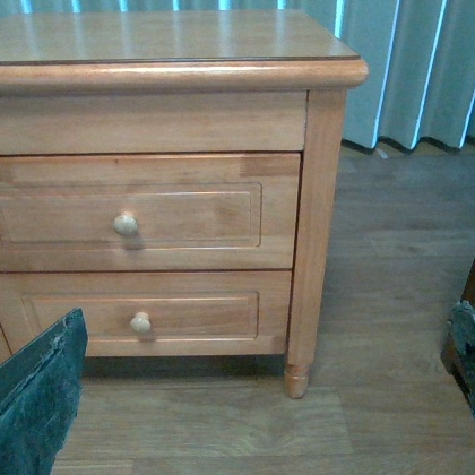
Which way, and how far, should the hand shift sideways to be centered on the wooden nightstand at (126, 167) in millimetres? Answer: 115 millimetres left
